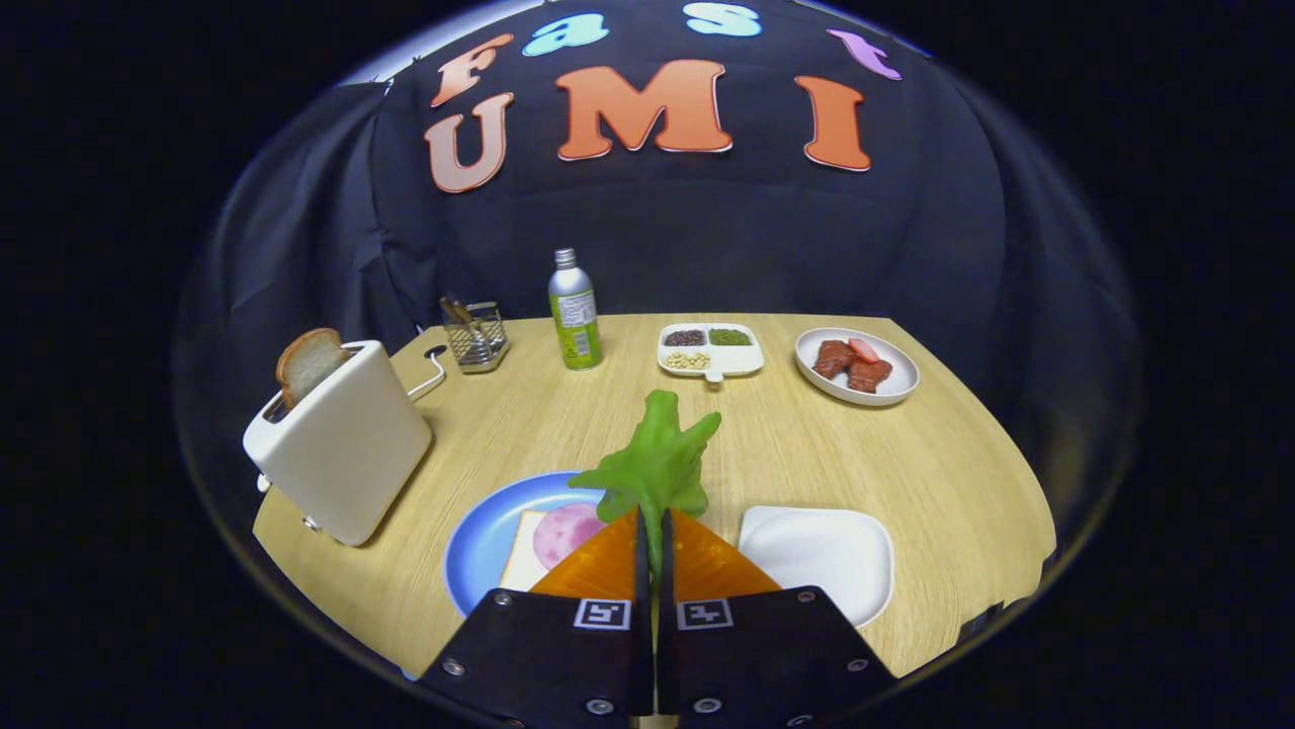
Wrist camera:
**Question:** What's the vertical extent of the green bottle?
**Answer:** about 0.197 m

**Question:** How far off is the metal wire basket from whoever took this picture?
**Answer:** about 0.513 m

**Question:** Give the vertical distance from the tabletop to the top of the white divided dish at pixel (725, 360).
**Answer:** about 0.020 m

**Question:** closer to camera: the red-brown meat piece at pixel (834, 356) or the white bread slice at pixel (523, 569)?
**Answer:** the white bread slice

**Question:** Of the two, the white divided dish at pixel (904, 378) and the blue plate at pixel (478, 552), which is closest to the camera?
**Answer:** the blue plate

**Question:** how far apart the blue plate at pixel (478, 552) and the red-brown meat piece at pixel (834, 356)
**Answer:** about 0.538 m

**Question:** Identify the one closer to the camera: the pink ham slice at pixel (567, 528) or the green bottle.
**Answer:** the pink ham slice

